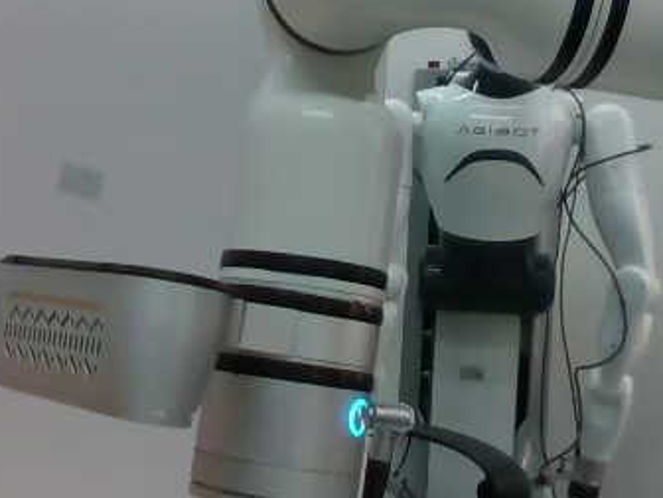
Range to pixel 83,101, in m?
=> Looks like 0.80 meters.
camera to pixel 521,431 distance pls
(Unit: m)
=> It's roughly 2.54 meters from the lens.
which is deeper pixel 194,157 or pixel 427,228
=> It's pixel 427,228.
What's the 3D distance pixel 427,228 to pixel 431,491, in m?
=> About 0.56 meters.
